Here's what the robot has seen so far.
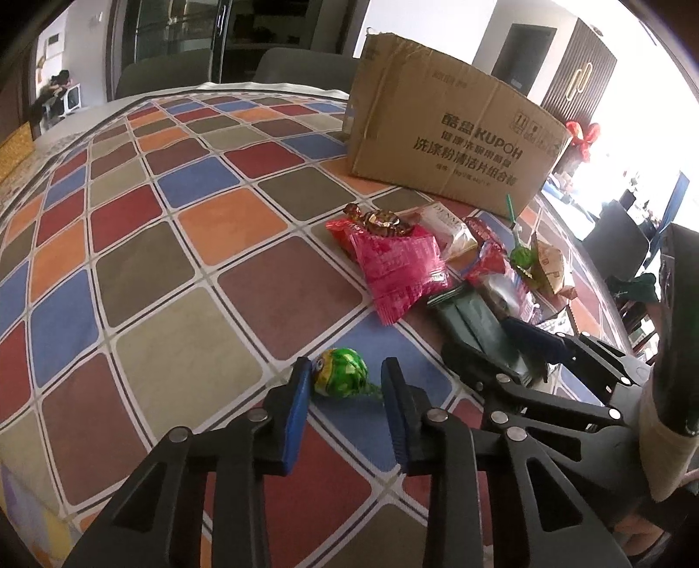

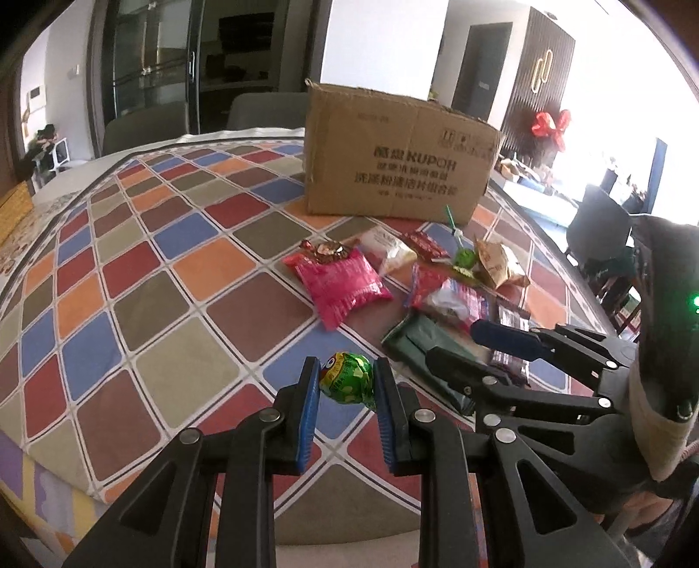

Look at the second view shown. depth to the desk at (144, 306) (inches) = 7.5
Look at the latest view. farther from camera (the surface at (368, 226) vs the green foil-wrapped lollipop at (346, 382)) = surface at (368, 226)
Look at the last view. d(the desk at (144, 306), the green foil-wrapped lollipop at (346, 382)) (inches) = 7.9
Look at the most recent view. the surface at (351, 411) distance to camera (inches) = 6.4
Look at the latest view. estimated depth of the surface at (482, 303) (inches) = 9.2
